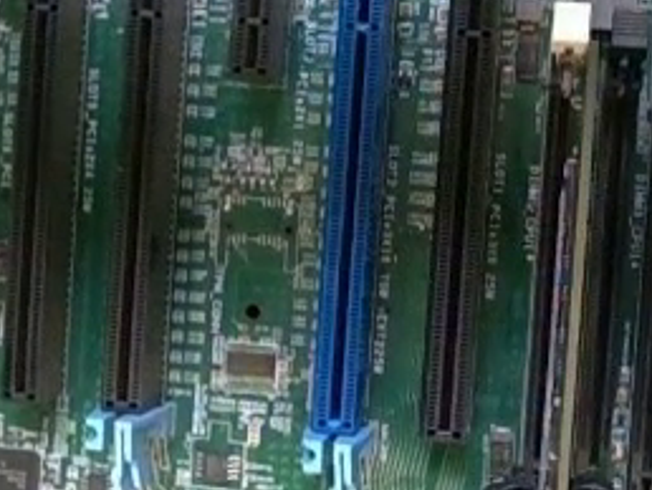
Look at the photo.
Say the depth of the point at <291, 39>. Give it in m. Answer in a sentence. It's 0.197m away.
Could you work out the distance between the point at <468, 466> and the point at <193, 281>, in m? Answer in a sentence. The distance is about 0.065m.
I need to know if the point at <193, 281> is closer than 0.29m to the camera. yes
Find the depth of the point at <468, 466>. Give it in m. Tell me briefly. 0.192m, roughly.
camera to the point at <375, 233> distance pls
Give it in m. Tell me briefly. Around 0.193m.
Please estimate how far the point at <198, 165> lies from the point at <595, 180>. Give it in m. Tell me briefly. 0.078m
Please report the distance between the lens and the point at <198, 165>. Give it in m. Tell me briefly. Estimated at 0.202m.
